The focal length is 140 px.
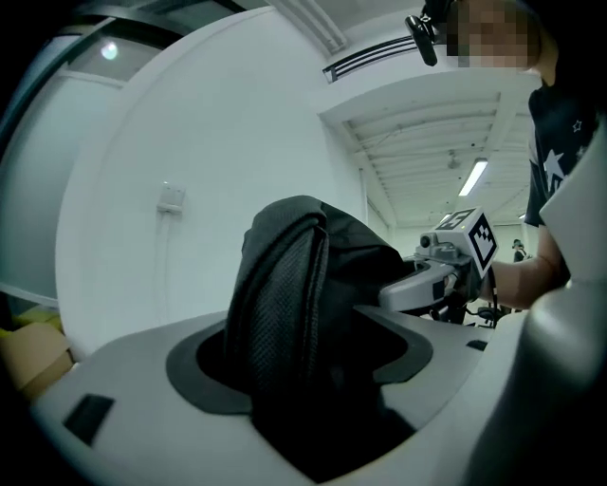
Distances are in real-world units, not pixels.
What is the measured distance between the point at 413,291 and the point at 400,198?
4.011 meters

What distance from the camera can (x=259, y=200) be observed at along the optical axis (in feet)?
2.130

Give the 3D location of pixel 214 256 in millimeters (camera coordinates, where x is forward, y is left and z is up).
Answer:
(487, 340, -55)

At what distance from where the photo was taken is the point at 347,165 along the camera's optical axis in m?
1.558

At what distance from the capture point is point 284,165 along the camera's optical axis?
0.772 metres

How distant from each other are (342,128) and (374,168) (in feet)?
4.033

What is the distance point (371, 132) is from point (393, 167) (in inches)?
36.38

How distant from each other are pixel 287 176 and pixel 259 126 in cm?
32.2

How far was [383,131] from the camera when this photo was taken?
1398mm

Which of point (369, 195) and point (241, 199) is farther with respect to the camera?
point (369, 195)

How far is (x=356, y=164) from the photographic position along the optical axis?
6.100ft

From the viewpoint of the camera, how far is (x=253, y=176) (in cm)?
62.3

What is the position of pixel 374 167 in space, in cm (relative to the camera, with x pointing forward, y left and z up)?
(217.8, -119.9, 129.9)

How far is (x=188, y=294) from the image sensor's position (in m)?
0.399

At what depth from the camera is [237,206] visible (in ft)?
1.855

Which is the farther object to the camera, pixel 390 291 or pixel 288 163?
pixel 288 163
